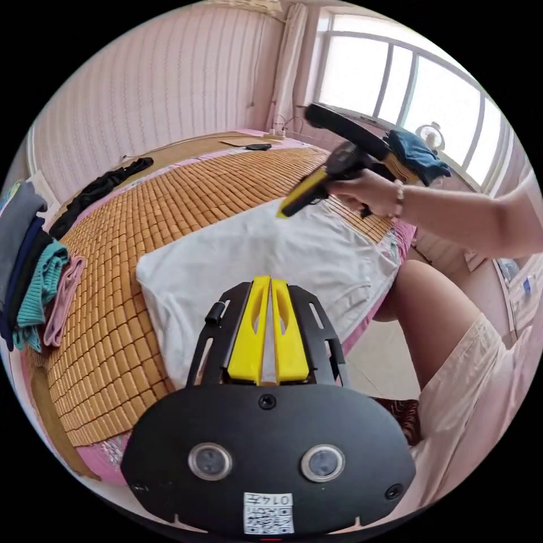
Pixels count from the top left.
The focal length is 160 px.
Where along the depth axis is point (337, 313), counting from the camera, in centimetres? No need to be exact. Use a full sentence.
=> From where the picture was taken, point (337, 313) is about 26 centimetres away.
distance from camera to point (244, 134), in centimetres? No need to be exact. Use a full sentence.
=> Looking through the camera, point (244, 134) is about 115 centimetres away.
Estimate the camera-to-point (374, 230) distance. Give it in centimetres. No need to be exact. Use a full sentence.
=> Point (374, 230) is at a depth of 41 centimetres.
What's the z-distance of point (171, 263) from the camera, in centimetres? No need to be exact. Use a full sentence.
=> From the viewpoint of this photo, point (171, 263) is 28 centimetres away.
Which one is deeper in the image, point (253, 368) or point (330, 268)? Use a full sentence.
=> Of point (330, 268) and point (253, 368), the one sitting further away is point (330, 268).
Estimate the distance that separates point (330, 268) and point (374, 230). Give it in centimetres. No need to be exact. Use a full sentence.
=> The distance from point (330, 268) to point (374, 230) is 26 centimetres.
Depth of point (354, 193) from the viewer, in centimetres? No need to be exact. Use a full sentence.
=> The estimated depth of point (354, 193) from the camera is 18 centimetres.
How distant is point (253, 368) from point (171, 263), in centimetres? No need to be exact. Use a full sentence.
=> The estimated distance from point (253, 368) to point (171, 263) is 30 centimetres.
